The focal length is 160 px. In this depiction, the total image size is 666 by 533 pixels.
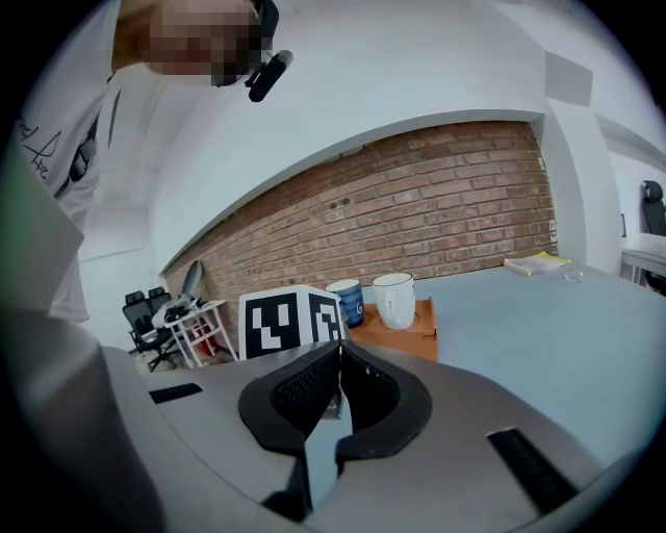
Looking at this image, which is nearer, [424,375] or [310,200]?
[424,375]

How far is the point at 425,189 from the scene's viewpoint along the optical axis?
59.1 centimetres

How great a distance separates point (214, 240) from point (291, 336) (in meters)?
1.59

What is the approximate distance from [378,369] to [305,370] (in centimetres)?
3.6

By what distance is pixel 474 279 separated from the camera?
510mm

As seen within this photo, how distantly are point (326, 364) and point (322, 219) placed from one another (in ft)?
2.54

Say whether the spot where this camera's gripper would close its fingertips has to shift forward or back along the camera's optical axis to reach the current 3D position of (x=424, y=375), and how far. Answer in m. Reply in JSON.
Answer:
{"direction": "back", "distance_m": 0.042}

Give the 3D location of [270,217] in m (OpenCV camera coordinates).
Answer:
(-0.431, -0.312, 0.918)

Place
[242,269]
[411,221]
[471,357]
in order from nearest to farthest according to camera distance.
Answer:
[471,357] → [411,221] → [242,269]

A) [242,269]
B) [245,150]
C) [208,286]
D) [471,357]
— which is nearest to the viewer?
[471,357]

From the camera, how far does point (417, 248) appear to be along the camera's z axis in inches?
25.87

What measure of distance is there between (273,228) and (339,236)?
1.467 feet

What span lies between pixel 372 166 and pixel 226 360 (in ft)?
7.84

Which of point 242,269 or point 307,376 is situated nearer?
point 307,376

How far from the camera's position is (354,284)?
33.7 cm

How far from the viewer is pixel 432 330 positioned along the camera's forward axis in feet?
0.76

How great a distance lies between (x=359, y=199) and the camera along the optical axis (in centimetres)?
70.4

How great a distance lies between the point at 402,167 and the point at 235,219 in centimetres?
115.0

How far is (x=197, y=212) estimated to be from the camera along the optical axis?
1.05 metres

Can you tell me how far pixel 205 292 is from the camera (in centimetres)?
152.3

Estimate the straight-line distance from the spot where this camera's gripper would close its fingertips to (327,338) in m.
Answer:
0.02

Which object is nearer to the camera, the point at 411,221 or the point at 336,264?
the point at 411,221

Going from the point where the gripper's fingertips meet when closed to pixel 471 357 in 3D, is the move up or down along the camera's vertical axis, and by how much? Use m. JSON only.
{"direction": "down", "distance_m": 0.114}

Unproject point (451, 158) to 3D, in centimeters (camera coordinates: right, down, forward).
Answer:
(48.0, -46.4, 51.4)

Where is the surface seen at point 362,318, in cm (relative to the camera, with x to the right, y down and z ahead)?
(5.0, 10.9, 32.5)

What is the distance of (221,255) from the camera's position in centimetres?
121.9

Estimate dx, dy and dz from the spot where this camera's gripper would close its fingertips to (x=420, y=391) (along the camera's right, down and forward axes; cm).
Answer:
(4.0, -0.2, -5.6)
